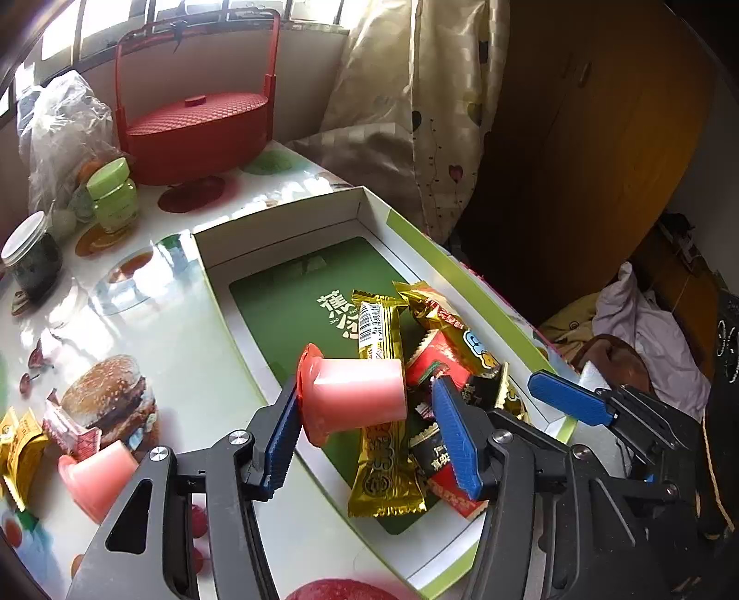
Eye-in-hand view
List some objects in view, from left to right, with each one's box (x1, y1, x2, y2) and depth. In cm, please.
1. red woven basket: [115, 9, 280, 185]; 22.8 cm
2. green cardboard box: [195, 187, 575, 599]; 19.4 cm
3. gold snack wrapper: [348, 290, 426, 517]; 11.3 cm
4. gold snack wrapper: [394, 281, 529, 422]; 17.4 cm
5. red candy packet: [427, 463, 488, 521]; 11.8 cm

